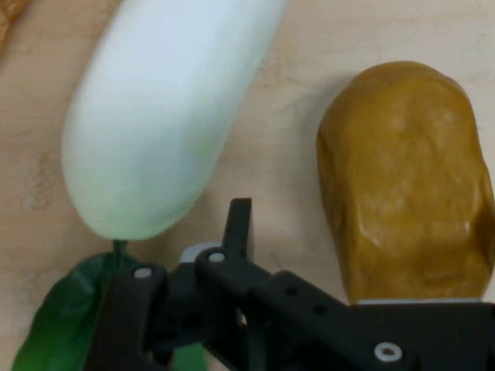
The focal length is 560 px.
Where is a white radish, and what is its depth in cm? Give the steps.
Pixel: (177, 80)
Endpoints: (101, 41), (241, 105)
Span in pixels = sqrt((241 - 101)^2 + (105 - 41)^2) = 154 px
Physical span: about 5.4 cm
Distance from the camera = focal length * physical span / span in pixels = 560 * 5.4 / 154 = 19.6 cm
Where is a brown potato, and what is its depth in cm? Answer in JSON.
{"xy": [408, 182], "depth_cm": 17.4}
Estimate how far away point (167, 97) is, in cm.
18.4
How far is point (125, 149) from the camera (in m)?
0.180
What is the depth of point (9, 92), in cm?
23.3
